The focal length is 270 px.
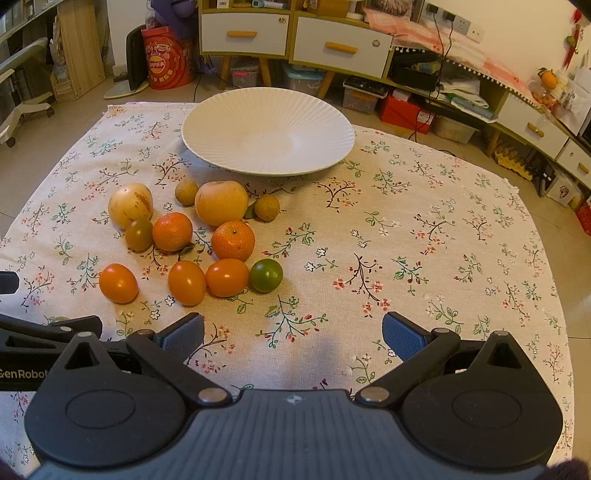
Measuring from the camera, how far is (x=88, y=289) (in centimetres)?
20.7

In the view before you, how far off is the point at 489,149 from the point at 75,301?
155.9 centimetres

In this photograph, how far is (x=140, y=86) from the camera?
3.559 feet

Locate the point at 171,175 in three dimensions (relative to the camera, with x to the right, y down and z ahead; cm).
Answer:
(-14.5, -9.0, 29.7)

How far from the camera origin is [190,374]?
63 mm

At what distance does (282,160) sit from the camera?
316mm

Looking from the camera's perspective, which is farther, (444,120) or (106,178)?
(444,120)

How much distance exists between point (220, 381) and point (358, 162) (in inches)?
11.67

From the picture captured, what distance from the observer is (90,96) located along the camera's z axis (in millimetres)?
1097

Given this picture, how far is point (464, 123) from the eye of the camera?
0.951m

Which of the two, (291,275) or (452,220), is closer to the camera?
(291,275)

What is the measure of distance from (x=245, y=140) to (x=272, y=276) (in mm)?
207

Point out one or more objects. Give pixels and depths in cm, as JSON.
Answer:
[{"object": "white ribbed plate", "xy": [222, 122], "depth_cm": 33.2}, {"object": "green tomato", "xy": [266, 275], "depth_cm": 22.0}, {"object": "red tin", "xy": [166, 61], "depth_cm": 97.1}]

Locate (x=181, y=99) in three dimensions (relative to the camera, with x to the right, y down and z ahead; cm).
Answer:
(-49.9, -67.5, 102.0)

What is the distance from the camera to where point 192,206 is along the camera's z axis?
277mm

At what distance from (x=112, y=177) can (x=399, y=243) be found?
1.159 ft

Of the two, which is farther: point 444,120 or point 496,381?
point 444,120

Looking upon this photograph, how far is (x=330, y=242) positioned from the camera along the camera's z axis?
0.261 metres
